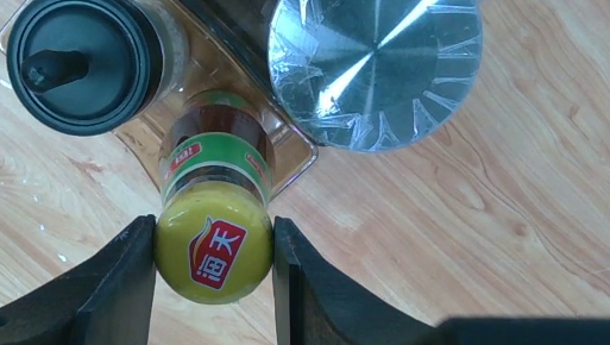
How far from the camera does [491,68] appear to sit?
13.07 inches

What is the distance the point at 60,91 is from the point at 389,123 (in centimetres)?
13.4

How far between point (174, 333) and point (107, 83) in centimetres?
22.8

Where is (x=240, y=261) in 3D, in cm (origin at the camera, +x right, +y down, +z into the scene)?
(-1.7, 2.3, 13.5)

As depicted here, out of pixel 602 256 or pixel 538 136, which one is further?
pixel 602 256

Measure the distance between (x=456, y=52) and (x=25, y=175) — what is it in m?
0.285

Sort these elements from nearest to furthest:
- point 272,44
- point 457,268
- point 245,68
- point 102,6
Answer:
point 272,44
point 102,6
point 245,68
point 457,268

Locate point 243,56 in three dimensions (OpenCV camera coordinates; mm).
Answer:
(-34, -63, 274)

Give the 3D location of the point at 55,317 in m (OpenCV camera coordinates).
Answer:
(-0.037, 0.022, 0.072)

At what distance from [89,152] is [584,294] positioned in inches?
13.97

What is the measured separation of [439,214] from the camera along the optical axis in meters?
0.359

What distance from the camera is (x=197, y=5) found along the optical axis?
0.290m

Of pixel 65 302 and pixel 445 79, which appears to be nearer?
pixel 65 302

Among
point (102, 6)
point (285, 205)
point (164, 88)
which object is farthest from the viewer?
point (285, 205)

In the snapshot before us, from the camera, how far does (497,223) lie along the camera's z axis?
1.193ft

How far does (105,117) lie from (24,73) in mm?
46

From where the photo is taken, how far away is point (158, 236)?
13.0cm

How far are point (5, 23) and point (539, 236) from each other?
1.236ft

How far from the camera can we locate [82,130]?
0.208m

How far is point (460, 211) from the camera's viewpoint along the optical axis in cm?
35.9

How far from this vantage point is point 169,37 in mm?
240

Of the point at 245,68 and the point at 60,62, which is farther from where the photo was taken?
the point at 245,68

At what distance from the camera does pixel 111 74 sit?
0.664 feet
